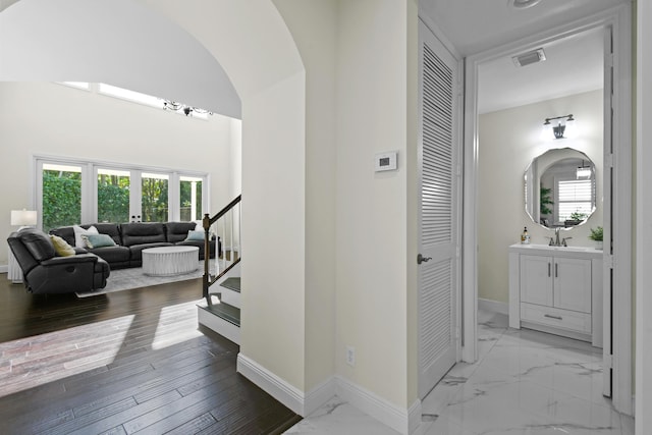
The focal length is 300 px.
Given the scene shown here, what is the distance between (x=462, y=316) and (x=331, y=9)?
2420 millimetres

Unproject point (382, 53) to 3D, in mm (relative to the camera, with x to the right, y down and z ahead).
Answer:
(317, -921, 1707)

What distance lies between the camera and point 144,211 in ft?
24.4

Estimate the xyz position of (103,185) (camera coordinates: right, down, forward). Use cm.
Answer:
(-496, -70, 678)

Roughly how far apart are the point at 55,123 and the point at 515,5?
7830 millimetres

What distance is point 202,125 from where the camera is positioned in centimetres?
826

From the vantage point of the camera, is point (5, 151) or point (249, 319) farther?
point (5, 151)

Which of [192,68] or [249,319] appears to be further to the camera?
[192,68]

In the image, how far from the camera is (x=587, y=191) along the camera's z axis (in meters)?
3.21

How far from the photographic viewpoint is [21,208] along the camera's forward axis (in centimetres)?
577

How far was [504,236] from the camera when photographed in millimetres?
3678

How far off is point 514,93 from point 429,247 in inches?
91.9

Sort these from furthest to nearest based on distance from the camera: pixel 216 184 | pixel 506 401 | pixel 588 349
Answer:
pixel 216 184
pixel 588 349
pixel 506 401

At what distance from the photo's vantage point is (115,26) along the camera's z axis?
2314 millimetres

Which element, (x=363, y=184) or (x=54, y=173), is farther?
(x=54, y=173)

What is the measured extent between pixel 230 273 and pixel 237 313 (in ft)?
2.65

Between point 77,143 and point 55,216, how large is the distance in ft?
5.15

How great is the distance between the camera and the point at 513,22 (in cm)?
210

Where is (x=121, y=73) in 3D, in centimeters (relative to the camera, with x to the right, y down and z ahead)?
(-205, -144, 306)

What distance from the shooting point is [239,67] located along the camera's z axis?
2.01 meters

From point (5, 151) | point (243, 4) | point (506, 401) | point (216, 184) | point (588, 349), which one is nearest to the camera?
point (243, 4)

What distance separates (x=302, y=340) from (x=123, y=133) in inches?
288

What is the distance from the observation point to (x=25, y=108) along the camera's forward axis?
5773mm
